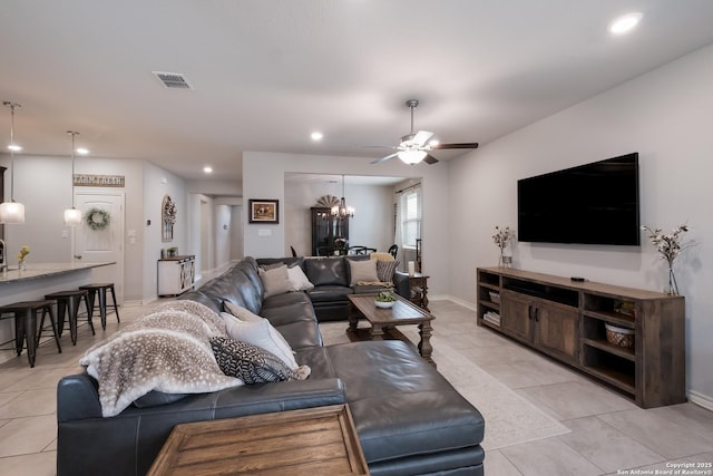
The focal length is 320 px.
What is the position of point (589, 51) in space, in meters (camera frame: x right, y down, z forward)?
(1.76, -1.40, 2.39)

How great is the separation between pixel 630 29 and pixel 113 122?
508 cm

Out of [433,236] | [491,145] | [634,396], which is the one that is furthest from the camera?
[433,236]

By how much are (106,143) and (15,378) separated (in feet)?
10.9

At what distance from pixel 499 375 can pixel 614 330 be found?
0.97m

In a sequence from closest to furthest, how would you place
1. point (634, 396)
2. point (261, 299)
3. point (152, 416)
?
point (152, 416), point (634, 396), point (261, 299)

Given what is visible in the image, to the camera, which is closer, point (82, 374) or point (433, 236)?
point (82, 374)

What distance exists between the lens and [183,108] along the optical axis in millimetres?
3457

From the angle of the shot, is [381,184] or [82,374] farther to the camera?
[381,184]

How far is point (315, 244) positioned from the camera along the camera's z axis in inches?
353

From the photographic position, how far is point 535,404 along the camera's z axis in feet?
7.61

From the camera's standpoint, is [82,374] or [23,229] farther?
[23,229]

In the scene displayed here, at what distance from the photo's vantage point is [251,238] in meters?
5.31

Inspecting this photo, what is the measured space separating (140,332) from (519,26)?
9.00ft

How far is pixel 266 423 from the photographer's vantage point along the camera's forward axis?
1047 millimetres

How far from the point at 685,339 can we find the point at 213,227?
419 inches

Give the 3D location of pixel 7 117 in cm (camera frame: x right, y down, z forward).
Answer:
(-405, -140, 367)

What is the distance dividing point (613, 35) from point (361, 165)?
12.5ft

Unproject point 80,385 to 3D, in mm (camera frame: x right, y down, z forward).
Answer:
(-962, 513, 1105)

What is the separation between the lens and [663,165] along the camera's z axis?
8.46ft

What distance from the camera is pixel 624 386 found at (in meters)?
2.40

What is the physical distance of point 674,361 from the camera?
232 cm

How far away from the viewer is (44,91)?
119 inches
